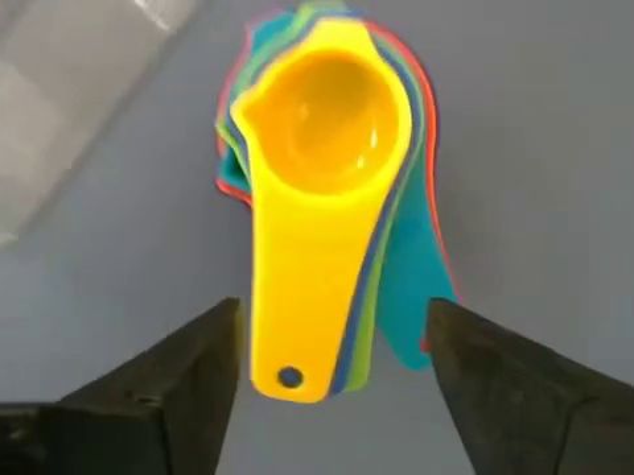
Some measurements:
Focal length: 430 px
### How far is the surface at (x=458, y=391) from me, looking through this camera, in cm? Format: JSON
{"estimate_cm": 9}

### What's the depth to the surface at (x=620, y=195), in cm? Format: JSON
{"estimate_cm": 22}

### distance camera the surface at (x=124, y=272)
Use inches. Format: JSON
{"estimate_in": 9}

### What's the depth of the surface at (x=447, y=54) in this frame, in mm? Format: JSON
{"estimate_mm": 219}

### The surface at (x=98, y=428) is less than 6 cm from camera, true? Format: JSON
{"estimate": true}

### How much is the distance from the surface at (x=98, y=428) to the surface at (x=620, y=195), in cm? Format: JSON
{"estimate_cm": 25}

